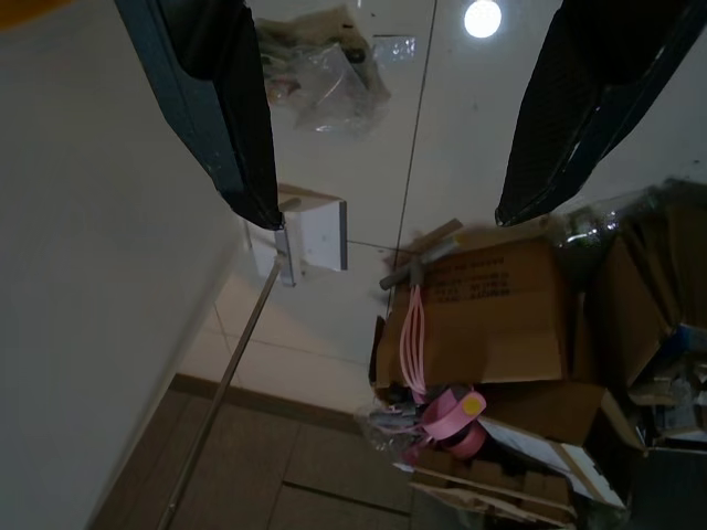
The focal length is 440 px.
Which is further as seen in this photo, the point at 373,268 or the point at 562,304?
the point at 373,268

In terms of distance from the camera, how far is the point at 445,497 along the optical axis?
1.005m

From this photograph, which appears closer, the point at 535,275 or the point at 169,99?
the point at 169,99

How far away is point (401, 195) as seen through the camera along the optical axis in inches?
38.16

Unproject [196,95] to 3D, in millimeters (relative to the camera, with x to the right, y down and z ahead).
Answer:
(-24, -28, 68)

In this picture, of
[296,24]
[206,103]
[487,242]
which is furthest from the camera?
[487,242]

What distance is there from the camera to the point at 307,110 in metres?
0.769

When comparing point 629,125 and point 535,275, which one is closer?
point 629,125

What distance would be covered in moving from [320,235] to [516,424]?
0.602 metres

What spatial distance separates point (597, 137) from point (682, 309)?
0.793 meters

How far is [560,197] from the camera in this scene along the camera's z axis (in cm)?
9.0

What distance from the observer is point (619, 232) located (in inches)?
34.36

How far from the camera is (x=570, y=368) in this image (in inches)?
30.98

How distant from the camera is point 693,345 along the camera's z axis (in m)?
0.700

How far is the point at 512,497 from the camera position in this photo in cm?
85.1

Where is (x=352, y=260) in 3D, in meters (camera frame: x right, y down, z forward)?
(0.002, -0.034, 1.141)

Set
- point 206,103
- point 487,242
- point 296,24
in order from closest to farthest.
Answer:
1. point 206,103
2. point 296,24
3. point 487,242

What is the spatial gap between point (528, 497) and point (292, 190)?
31.32 inches

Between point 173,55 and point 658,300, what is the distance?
2.877 ft

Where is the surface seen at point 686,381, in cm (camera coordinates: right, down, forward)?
(54.1, 17.5, 70.0)

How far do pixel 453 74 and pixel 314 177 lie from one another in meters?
0.363

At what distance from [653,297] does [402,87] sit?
0.574 meters

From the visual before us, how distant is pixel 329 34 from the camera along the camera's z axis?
2.460 ft
